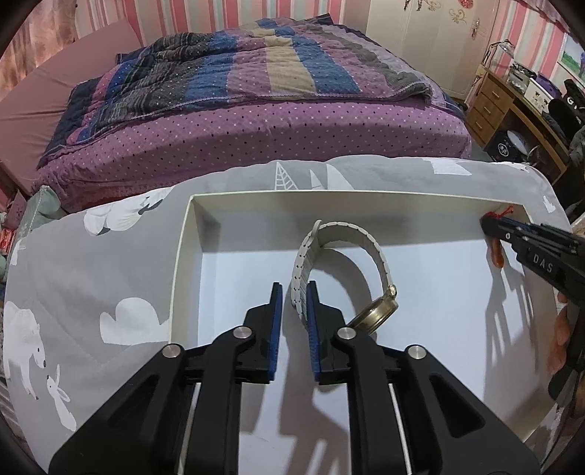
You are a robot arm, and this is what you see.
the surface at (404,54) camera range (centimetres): 147.3
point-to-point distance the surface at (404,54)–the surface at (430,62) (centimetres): 34.6
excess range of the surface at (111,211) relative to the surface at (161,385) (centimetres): 11.4
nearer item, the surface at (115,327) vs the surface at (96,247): surface at (115,327)
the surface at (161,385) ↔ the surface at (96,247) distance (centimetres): 16.6
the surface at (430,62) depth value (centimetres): 151.4
